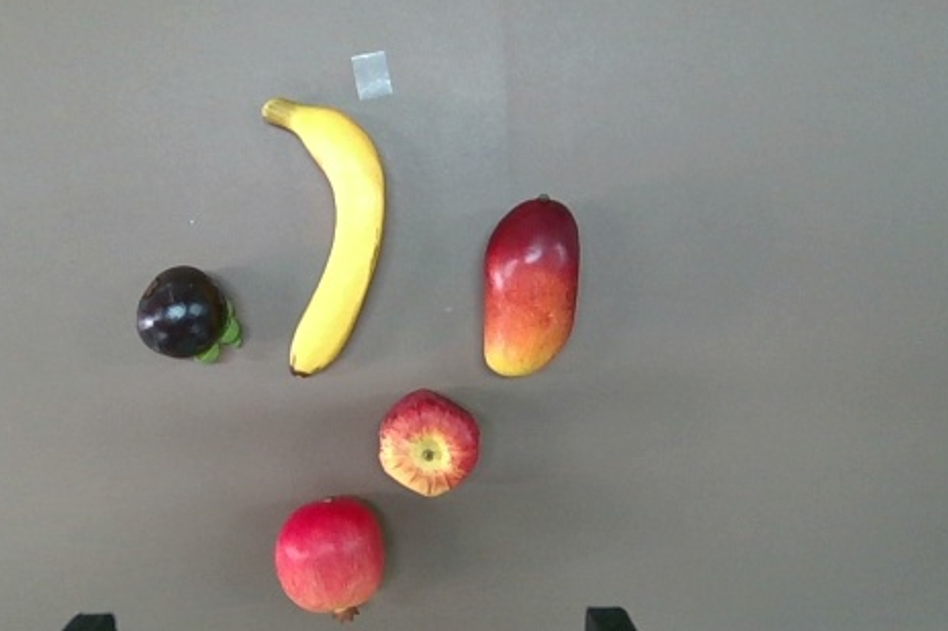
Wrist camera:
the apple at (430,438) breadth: 67 millimetres
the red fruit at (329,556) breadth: 75 millimetres
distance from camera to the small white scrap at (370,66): 548 millimetres
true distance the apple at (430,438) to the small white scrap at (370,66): 258 millimetres
